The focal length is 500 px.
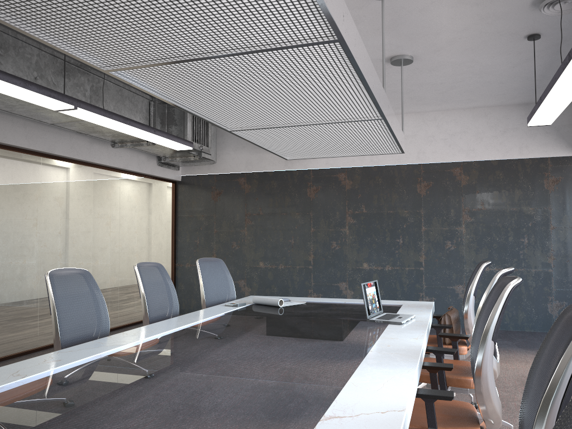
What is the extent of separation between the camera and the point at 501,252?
738 centimetres

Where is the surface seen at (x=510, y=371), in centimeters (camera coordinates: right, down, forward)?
(228, 160, 504)

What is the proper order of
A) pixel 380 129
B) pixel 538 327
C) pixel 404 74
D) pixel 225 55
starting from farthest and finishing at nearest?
pixel 538 327 > pixel 404 74 > pixel 380 129 > pixel 225 55

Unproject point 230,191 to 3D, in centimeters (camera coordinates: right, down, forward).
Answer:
(-99, -41, 882)

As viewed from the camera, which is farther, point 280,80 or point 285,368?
point 280,80

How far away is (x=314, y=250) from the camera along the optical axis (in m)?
8.28

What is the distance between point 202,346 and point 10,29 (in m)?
3.77

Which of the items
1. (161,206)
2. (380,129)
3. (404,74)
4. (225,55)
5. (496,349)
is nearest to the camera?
(225,55)

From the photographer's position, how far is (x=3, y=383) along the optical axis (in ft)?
6.88

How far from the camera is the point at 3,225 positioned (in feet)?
18.5

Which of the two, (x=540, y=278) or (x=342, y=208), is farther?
(x=342, y=208)

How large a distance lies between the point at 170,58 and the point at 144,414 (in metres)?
1.76

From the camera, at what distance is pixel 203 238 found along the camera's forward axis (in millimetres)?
8951

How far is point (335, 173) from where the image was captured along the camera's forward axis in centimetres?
824

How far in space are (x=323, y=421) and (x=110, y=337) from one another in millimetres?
1892

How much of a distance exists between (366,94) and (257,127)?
1.20 metres

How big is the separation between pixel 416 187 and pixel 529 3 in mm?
3856

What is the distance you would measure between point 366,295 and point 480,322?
119cm

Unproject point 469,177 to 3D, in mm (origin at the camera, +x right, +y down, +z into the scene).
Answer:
(2805, -559, 7572)

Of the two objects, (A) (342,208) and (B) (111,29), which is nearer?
(B) (111,29)

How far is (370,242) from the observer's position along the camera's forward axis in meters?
8.00

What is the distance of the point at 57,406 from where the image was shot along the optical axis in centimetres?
181

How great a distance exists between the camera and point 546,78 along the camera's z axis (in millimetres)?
6194
